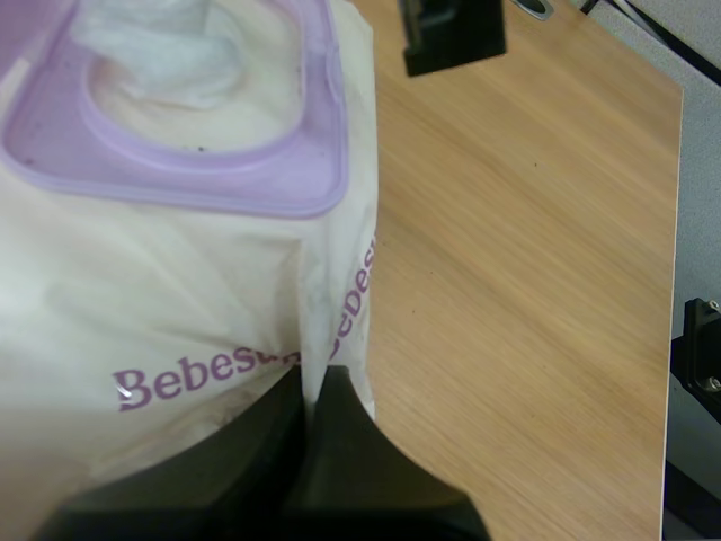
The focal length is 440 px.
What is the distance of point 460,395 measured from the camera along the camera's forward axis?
18.4cm

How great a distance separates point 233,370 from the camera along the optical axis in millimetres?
136

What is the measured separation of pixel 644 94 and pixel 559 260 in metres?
0.334

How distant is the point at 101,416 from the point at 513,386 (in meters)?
0.160

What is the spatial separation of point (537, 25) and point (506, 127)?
210mm

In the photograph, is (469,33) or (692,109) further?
(692,109)

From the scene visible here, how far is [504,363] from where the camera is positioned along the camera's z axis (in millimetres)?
202

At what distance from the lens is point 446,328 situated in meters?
0.199

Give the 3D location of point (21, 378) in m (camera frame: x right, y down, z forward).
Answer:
(-0.095, 0.030, 0.119)

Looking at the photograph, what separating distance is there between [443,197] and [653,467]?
16.8cm

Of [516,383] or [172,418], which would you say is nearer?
[172,418]

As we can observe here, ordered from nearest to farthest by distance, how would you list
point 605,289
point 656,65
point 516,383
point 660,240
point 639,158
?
1. point 516,383
2. point 605,289
3. point 660,240
4. point 639,158
5. point 656,65

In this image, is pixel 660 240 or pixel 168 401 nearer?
pixel 168 401

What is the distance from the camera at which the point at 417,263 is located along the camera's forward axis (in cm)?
21.2

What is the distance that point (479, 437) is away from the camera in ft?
0.581

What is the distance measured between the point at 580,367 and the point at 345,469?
0.190 m

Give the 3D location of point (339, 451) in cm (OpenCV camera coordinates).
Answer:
(-0.5, 3.1, 7.4)

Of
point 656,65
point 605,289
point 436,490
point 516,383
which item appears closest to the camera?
point 436,490

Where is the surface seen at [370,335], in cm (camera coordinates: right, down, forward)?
(0.1, 2.7, 18.2)

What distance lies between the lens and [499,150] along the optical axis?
293 millimetres

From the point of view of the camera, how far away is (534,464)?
18.1cm

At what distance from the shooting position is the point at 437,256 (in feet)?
0.721

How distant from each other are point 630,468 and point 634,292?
11.6cm
